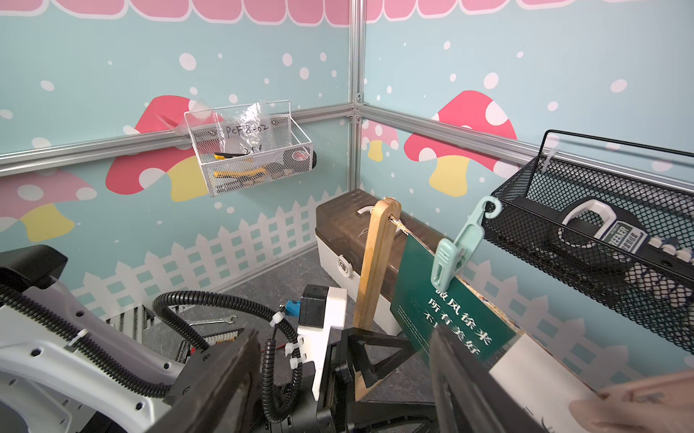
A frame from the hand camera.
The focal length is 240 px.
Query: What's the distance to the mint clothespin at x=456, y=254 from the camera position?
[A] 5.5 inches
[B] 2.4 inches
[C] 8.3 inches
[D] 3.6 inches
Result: [C]
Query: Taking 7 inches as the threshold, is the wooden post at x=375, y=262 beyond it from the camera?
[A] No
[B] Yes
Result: [B]
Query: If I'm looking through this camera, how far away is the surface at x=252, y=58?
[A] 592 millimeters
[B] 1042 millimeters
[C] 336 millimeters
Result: [A]
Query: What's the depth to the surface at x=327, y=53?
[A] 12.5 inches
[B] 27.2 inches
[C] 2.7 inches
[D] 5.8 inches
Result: [B]
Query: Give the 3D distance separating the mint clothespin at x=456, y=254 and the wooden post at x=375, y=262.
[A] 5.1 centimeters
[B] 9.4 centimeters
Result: [B]
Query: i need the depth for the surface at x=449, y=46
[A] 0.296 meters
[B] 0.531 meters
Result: [B]
